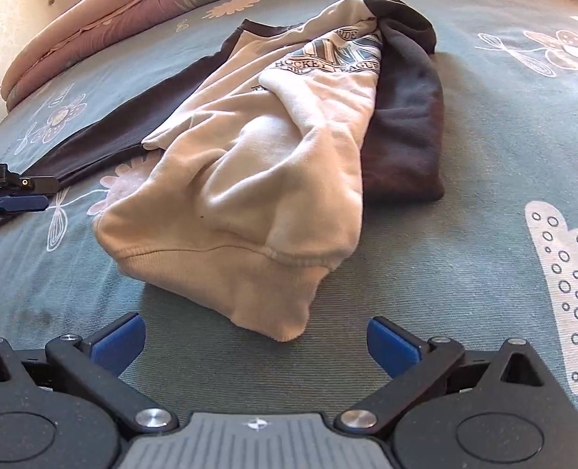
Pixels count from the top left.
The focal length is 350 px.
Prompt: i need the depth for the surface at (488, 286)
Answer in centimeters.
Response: 19.0 cm

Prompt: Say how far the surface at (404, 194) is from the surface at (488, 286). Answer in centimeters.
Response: 8.8 cm

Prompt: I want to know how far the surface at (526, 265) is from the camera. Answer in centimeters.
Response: 18.8 cm

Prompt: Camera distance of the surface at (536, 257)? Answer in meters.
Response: 0.188 m

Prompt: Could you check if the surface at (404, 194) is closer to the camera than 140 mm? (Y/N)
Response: N

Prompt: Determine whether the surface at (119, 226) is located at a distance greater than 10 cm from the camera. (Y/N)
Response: Y

